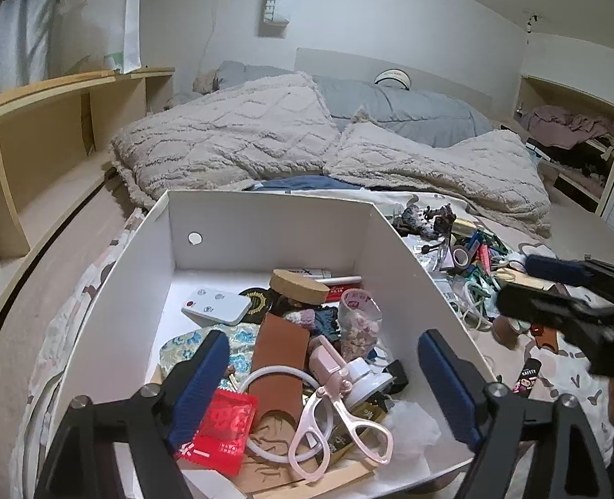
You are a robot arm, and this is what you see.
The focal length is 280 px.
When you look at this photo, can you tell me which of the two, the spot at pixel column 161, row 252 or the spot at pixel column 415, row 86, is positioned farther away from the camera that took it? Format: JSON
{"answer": "spot at pixel column 415, row 86"}

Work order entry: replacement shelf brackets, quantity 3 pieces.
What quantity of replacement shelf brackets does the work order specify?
3 pieces

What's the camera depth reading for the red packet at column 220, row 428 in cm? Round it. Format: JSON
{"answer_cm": 15}

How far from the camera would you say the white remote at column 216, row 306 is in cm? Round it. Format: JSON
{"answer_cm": 28}

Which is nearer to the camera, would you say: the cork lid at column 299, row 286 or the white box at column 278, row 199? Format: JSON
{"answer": "cork lid"}

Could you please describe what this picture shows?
A white box filled with assorted small items, including pink-handled scissors, stands in front of a bed with rumpled covers, with more small objects piled beside it and gripper parts visible at the edges.

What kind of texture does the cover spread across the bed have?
A fluffy, quilted texture

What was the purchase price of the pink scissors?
The photo cannot tell me that.

